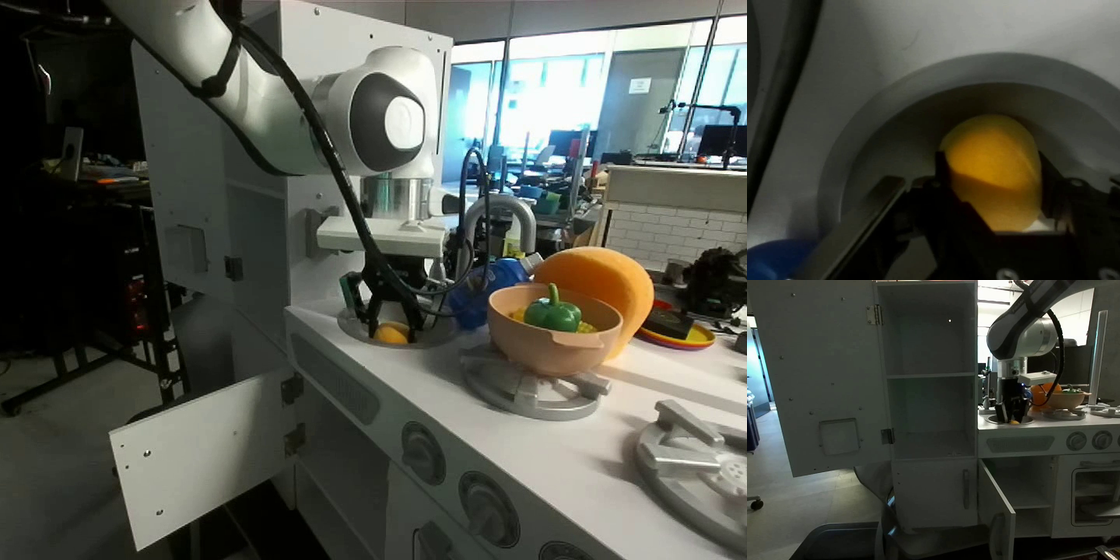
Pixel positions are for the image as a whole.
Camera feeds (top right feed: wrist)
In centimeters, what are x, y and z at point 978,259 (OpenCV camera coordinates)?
(1.2, 3.1, 7.5)

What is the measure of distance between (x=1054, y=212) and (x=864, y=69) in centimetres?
9.8

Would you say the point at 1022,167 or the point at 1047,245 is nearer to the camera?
the point at 1047,245

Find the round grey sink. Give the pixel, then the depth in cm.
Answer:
(1003, 68), 11.3 cm

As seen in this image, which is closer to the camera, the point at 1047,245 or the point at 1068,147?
the point at 1047,245

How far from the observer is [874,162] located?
0.13m

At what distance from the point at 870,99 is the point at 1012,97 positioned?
60 millimetres

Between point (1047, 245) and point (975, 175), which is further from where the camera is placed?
point (975, 175)

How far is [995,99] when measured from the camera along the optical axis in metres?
0.12

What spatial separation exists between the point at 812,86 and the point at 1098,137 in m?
0.12

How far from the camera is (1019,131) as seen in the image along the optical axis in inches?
4.68

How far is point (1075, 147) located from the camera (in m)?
0.13

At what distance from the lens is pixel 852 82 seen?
0.12 meters

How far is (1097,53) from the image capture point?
0.11 metres

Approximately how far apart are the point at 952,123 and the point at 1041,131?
40mm

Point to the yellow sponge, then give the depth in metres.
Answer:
(995, 163), 0.117 metres

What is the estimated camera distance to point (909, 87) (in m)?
0.12

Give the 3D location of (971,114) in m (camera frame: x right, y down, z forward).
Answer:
(0.017, -0.011, 0.124)

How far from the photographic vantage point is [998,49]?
11.2 cm
